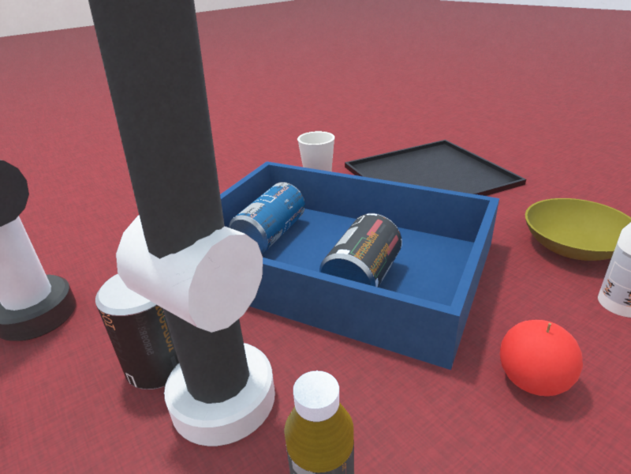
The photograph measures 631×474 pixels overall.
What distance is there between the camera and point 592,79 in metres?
1.386

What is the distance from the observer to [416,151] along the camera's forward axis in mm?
972

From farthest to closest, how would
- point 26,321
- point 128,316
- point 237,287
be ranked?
point 26,321, point 128,316, point 237,287

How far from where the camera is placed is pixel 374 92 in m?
1.385

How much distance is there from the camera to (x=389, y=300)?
466 mm

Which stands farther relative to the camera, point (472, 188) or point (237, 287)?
point (472, 188)

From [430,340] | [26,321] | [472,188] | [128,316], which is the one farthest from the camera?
[472,188]

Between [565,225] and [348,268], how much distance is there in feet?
1.231

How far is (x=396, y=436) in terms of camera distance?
16.34 inches

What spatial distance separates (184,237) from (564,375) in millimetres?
350

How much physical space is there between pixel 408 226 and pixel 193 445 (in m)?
0.438

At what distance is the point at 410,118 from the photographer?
1.162 meters

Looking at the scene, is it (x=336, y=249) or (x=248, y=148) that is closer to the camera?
(x=336, y=249)

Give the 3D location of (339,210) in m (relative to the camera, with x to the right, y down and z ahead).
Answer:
(0.040, -0.044, 0.751)

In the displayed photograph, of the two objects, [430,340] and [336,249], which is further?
[336,249]

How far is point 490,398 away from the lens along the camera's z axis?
44.4 centimetres

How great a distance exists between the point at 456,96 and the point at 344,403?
1.094 metres

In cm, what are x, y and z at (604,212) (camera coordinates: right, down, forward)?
(42.4, -3.5, 66.7)

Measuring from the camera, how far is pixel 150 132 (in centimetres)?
28.2

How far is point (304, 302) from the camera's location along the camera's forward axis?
1.729 feet

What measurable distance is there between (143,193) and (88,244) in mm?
486

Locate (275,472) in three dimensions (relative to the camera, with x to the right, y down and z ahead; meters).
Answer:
(-0.034, 0.203, 0.393)

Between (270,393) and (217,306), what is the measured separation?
13.8 cm
